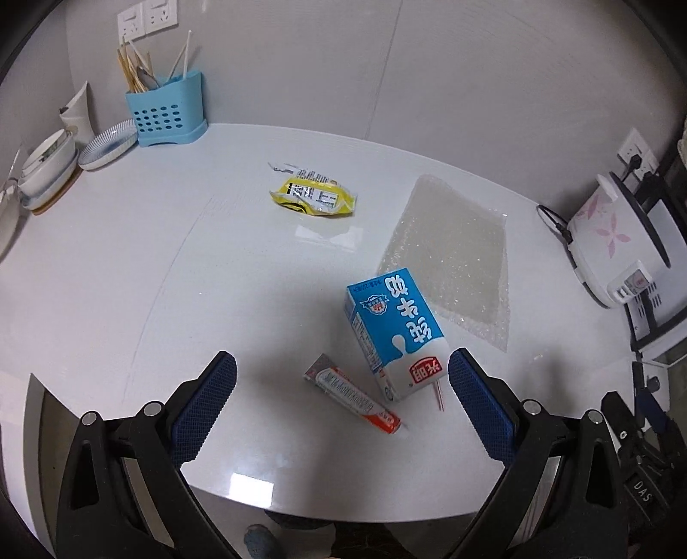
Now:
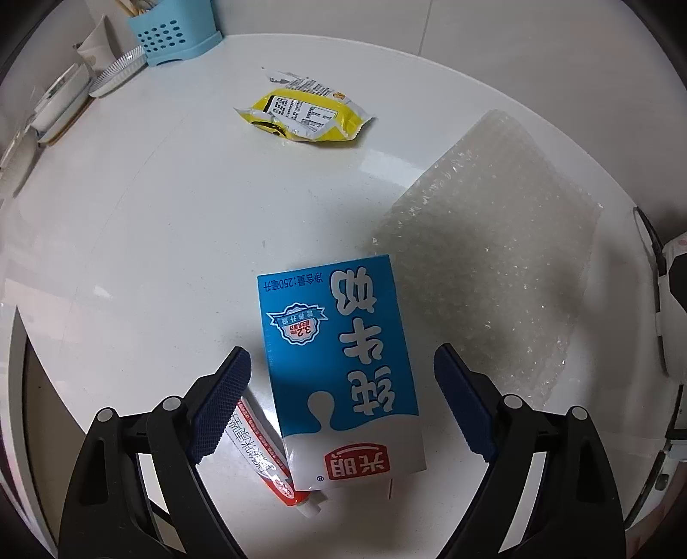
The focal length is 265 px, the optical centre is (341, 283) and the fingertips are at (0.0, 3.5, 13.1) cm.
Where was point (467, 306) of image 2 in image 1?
[441, 291]
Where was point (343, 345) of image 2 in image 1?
[399, 311]
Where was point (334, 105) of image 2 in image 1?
[334, 189]
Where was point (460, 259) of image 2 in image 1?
[430, 268]
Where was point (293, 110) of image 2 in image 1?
[308, 194]
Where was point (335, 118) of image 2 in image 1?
[339, 198]
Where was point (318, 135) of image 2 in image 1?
[336, 210]
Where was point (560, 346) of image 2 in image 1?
[503, 302]
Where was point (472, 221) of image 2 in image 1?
[430, 246]
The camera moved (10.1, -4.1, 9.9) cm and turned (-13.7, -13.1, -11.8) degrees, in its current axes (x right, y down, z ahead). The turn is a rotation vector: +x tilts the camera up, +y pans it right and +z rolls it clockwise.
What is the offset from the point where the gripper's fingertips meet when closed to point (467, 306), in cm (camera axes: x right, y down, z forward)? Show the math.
Same point in image 1: (441, 291)
Lens distortion: small
Corrected for the turn = (441, 291) rotated by (13.7, 13.1, 11.8) degrees = (522, 254)
Disparity in x = 522 - 467 = 55 px
Pixels from centre = 522 - 341 = 181 px
Depth = (focal length * move right - pixels from centre * move ahead) / disparity = (265 * 10.1 - 181 * 9.9) / 55 = (2676.5 - 1791.9) / 55 = 884.6 / 55 = 16.1 cm
Right of the camera: about 8.3 cm
Down from the camera: about 1.5 cm
From the fingertips = (right, down, depth) - fingertips = (8.3, 1.5, 16.1) - (0.0, 3.5, 13.1) = (8.3, -2.0, 3.0) cm
Would closing now pinch that exact spot? no
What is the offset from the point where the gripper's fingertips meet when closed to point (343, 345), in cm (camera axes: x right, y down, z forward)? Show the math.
Same point in image 1: (399, 311)
Lens distortion: small
Corrected for the turn = (399, 311) rotated by (13.7, 13.1, 11.8) degrees = (466, 266)
Disparity in x = 466 - 343 = 123 px
Pixels from centre = 466 - 341 = 125 px
Depth = (focal length * move right - pixels from centre * move ahead) / disparity = (265 * 10.1 - 125 * 9.9) / 123 = (2676.5 - 1237.5) / 123 = 1439 / 123 = 11.7 cm
Right of the camera = (x - centre x) * depth / focal length = (343 - 341) * 11.7 / 265 = 0.1 cm
Down from the camera = (y - centre y) * depth / focal length = (345 - 283) * 11.7 / 265 = 2.7 cm
From the fingertips = (right, down, depth) - fingertips = (0.1, 2.7, 11.7) - (0.0, 3.5, 13.1) = (0.1, -0.8, -1.4) cm
Would closing now pinch that exact spot? maybe
